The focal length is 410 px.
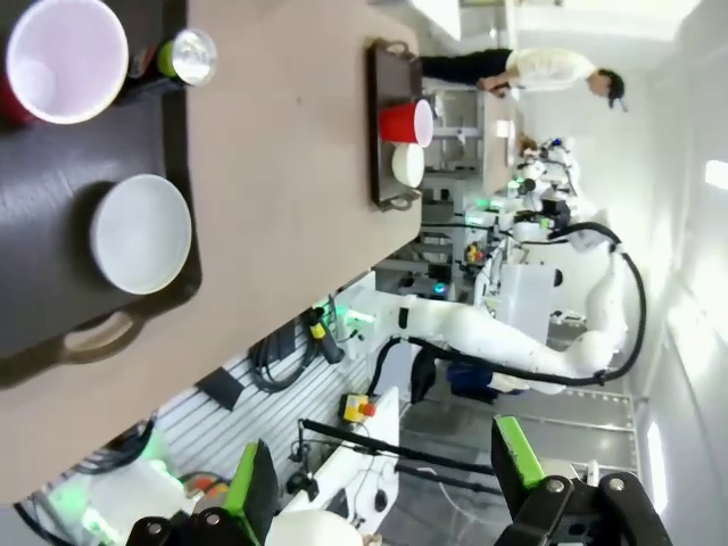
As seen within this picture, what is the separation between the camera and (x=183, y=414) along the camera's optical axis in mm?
653

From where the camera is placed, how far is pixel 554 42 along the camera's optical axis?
2.93 m

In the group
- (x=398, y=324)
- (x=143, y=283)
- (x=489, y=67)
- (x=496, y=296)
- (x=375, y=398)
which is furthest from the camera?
(x=496, y=296)

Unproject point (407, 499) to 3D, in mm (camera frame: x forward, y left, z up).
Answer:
(2629, -314, -1561)

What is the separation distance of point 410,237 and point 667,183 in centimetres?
355.0

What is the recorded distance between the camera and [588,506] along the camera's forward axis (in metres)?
0.08

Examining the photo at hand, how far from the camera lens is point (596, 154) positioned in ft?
11.48

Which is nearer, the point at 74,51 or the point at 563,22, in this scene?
the point at 74,51

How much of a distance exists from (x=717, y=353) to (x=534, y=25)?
3.04 meters

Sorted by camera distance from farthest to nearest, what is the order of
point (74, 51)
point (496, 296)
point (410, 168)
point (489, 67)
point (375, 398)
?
1. point (496, 296)
2. point (489, 67)
3. point (375, 398)
4. point (410, 168)
5. point (74, 51)

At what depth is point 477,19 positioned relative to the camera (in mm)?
2829

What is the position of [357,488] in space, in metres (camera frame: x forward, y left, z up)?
(1.176, 0.018, -0.652)

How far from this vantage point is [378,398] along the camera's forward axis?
1.31 metres

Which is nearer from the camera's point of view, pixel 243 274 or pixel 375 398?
pixel 243 274

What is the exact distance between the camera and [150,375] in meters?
0.43

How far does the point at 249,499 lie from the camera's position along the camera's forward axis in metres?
0.11

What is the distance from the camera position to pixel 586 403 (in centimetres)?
350.0

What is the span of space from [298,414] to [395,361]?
3.060ft

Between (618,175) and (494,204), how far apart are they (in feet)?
5.90

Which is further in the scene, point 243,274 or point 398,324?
point 398,324

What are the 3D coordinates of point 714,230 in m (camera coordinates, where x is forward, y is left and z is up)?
(2.434, -2.825, 0.394)

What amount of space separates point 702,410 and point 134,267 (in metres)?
3.51

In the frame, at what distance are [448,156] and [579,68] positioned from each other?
1.60m
